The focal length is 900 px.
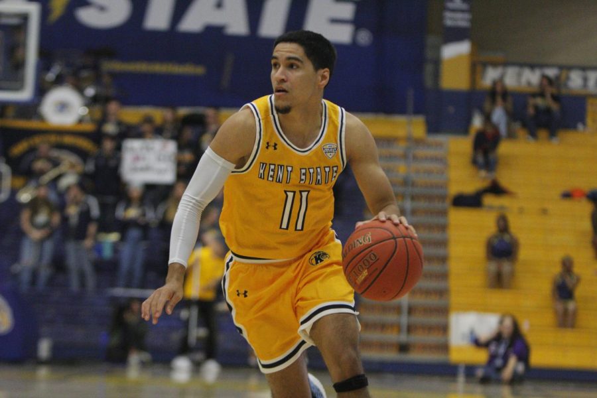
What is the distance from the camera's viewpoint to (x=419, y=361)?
46.9 feet

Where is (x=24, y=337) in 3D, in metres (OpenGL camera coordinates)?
(-4.12, -2.09, -13.62)

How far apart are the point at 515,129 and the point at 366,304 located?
659 centimetres

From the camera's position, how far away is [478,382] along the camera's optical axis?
43.4 ft

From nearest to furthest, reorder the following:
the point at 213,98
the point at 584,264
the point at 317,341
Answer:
the point at 317,341 < the point at 584,264 < the point at 213,98

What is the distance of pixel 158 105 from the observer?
2134 cm

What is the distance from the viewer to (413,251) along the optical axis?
15.3 feet

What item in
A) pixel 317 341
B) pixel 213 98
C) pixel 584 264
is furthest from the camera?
pixel 213 98

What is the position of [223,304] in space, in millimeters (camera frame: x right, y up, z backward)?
(-1168, -1646, -14156)

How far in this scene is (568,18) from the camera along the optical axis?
23.5 meters

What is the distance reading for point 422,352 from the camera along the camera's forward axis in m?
14.9

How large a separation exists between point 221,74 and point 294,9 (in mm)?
2353

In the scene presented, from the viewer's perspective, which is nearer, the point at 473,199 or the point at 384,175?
the point at 384,175

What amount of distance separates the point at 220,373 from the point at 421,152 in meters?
8.42

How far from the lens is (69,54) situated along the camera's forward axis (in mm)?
20266

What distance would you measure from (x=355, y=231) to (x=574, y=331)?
11137 millimetres

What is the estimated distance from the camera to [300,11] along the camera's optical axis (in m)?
21.7

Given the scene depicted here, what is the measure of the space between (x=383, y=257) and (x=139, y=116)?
55.4ft

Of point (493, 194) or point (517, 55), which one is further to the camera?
point (517, 55)

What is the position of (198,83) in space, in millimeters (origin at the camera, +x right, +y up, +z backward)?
(-2367, 2728, -21438)

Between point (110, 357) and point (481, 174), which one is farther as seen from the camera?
point (481, 174)

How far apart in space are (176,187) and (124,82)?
23.4 feet

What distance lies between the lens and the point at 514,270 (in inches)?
632
